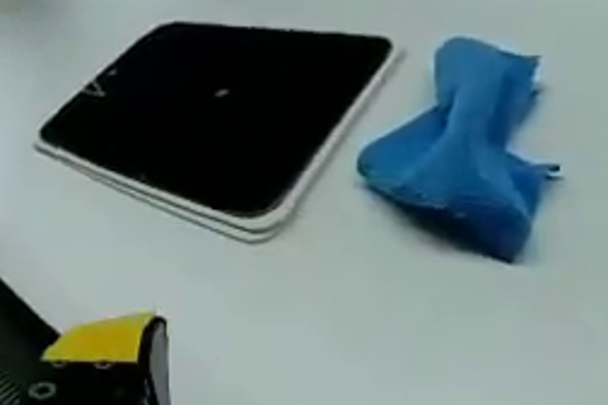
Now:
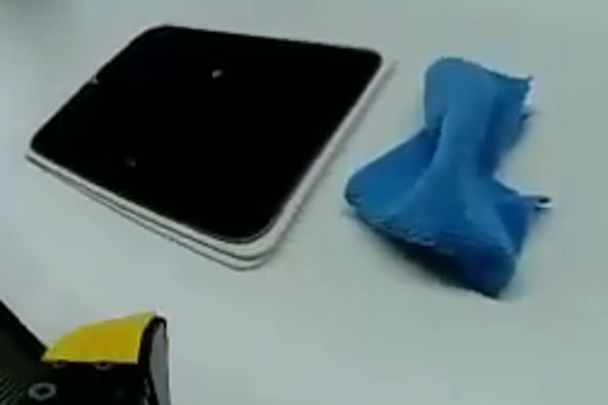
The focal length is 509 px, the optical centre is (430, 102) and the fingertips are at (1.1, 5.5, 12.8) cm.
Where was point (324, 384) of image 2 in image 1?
[335, 354]
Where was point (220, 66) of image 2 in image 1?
[231, 57]
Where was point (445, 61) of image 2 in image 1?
[454, 41]
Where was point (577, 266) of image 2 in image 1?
[590, 236]
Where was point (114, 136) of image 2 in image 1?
[123, 124]
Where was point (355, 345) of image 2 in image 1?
[368, 314]
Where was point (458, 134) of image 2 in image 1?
[469, 108]
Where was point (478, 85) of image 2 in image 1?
[488, 63]
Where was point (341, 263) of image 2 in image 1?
[353, 233]
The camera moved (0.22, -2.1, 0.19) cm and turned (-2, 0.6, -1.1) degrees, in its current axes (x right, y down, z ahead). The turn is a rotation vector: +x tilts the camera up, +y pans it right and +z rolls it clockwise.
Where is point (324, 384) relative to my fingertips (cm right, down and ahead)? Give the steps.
In image 1: (335, 354)
Lens distortion: too large to triangulate
Estimated depth ≈ 16.7 cm
Right of the camera ≈ -4.0 cm
Down from the camera ≈ 10.6 cm
From the fingertips = (right, down, depth) − fingertips = (-4.0, 10.6, 16.7) − (1.1, 5.5, 12.8) = (-5.1, 5.1, 3.9) cm
Would closing now pinch that exact spot? no
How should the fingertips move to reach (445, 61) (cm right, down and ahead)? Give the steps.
In image 1: (454, 41)
Lens distortion: small
Corrected for the turn = (454, 41) rotated by (2, -0.6, 1.1) degrees = (450, 23)
Shift in y = 23 − 61 = -38 px
Pixels from centre = 23 − 102 = -79 px
Depth = (focal length × move down − pixels from centre × move ahead) / shift = (509 × (-2.1) − (-79) × 0.19) / (-38) = (-1068.9 − (-15.01)) / (-38) = -1053.89 / (-38) = 27.7 cm
Right of the camera = (x − centre x) × depth / focal length = (445 − 430) × 27.7 / 509 = 0.8 cm
Down from the camera = (y − centre y) × depth / focal length = (61 − 102) × 27.7 / 509 = -2.2 cm
From the fingertips = (right, down, depth) − fingertips = (0.8, -2.2, 27.7) − (1.1, 5.5, 12.8) = (-0.3, -7.7, 14.9) cm
Would closing now pinch that exact spot? no
